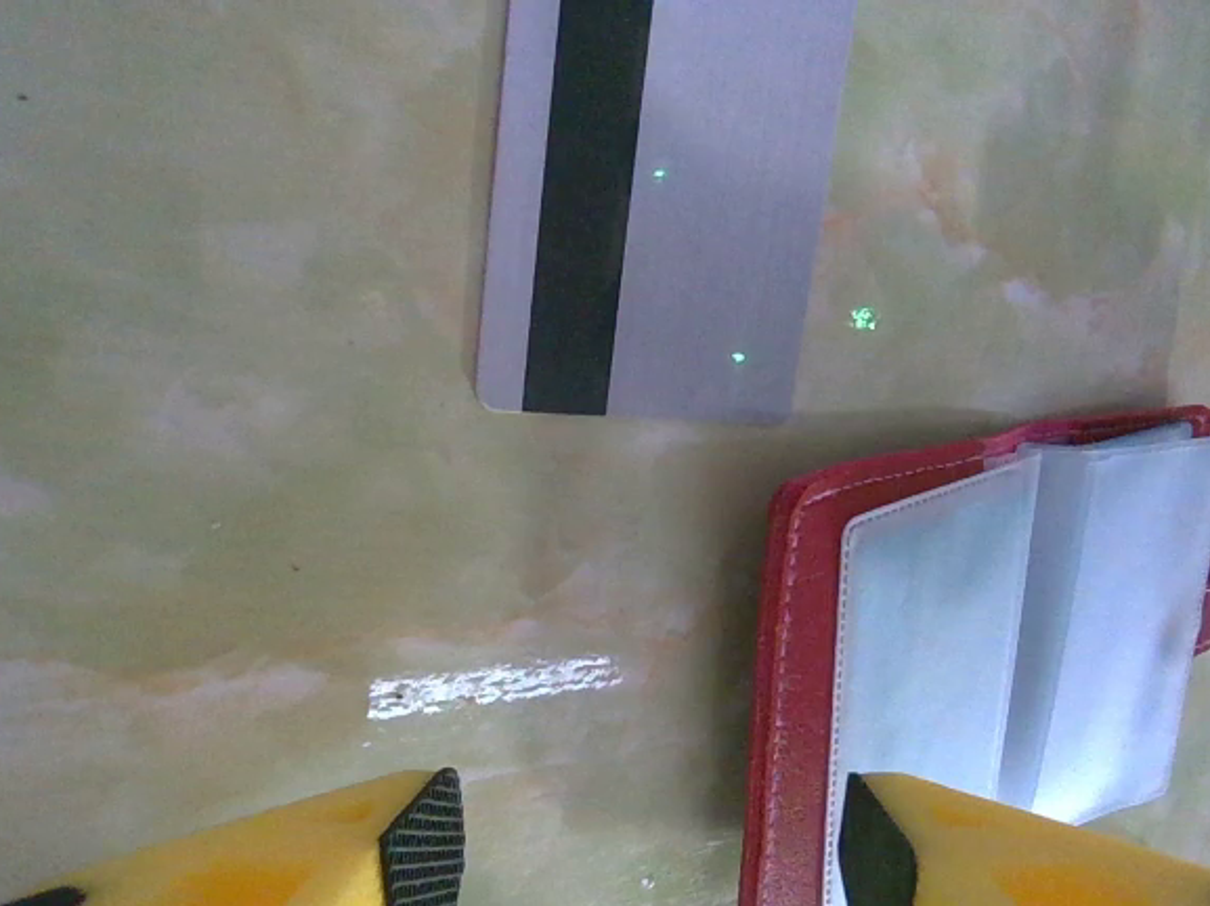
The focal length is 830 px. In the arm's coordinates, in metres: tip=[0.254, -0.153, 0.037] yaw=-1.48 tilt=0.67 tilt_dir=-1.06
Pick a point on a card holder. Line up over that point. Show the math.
Card holder: pixel (997, 672)
Going straight down, the gripper lands at: (535, 670)
Offset right in the image ≈ 0.097 m
Offset up in the image ≈ -0.021 m
Image right, in the arm's axes = (cos(yaw), sin(yaw)) = (cos(-1.48), sin(-1.48)) = (0.091, -0.996)
Image up, in the arm's axes = (-sin(yaw), cos(yaw)) = (0.996, 0.091)
Move = offset right * image right + offset up * image up = 0.097 * (0.091, -0.996) + (-0.021) * (0.996, 0.091) = (-0.012, -0.099) m
New position = tip + move = (0.254, -0.153) + (-0.012, -0.099) = (0.242, -0.252) m
Length of the move = sqrt((-0.012)^2 + (-0.099)^2) = 0.100 m
Lined up before the move (within 0.02 m)? 0.100 >= 0.02, so no
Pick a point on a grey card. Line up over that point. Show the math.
Grey card: pixel (661, 200)
Going straight down, the gripper lands at: (535, 670)
Offset right in the image ≈ 0.020 m
Offset up in the image ≈ 0.064 m
Image right, in the arm's axes = (cos(yaw), sin(yaw)) = (cos(-1.48), sin(-1.48)) = (0.091, -0.996)
Image up, in the arm's axes = (-sin(yaw), cos(yaw)) = (0.996, 0.091)
Move = offset right * image right + offset up * image up = 0.020 * (0.091, -0.996) + 0.064 * (0.996, 0.091) = (0.066, -0.014) m
New position = tip + move = (0.254, -0.153) + (0.066, -0.014) = (0.320, -0.167) m
Length of the move = sqrt(0.066^2 + (-0.014)^2) = 0.067 m
Lined up before the move (within 0.02 m)? 0.067 >= 0.02, so no
